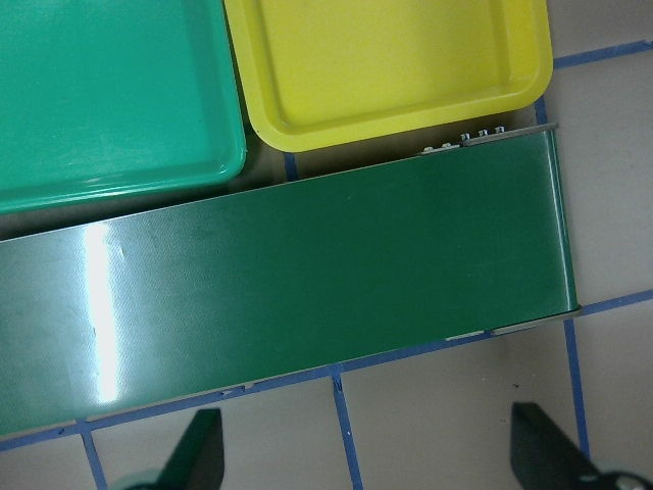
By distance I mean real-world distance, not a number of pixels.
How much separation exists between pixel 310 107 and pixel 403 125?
8.4 centimetres

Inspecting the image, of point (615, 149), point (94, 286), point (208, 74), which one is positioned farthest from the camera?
point (615, 149)

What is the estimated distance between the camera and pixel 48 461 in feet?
1.479

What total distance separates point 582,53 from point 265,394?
1.429 ft

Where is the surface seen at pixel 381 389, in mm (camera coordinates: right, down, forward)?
(48, 145, 463)

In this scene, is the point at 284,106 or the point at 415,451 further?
the point at 415,451

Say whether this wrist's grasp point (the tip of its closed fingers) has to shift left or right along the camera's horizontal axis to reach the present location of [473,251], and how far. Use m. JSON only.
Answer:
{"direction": "right", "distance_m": 0.104}

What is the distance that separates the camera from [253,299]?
0.376 m

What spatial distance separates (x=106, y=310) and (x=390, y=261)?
227 millimetres

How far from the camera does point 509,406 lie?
0.476m

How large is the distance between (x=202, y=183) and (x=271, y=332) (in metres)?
0.139

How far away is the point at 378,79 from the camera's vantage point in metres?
0.421

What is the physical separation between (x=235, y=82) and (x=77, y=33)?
143 millimetres

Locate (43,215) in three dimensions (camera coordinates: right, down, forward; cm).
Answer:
(-25.9, -2.3, 42.1)

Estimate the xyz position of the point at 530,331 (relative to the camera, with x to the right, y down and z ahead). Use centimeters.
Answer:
(19.5, 8.8, 46.6)

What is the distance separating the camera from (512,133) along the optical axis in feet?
1.220

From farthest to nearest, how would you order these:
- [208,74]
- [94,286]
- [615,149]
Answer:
[615,149], [208,74], [94,286]

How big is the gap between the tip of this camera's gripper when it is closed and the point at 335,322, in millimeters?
222

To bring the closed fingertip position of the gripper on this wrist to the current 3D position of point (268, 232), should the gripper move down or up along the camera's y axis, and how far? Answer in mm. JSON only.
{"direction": "up", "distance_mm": 68}

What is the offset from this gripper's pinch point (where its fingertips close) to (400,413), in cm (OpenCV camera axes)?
(5.7, 11.1, 30.9)

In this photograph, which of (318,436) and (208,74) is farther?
(318,436)

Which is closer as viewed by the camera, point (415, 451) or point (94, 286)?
point (94, 286)

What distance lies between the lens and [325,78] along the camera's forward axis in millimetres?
417

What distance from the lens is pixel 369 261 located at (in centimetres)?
37.8

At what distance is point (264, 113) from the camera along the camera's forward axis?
0.392 meters

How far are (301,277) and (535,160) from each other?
0.682 feet

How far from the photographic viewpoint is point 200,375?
1.244ft
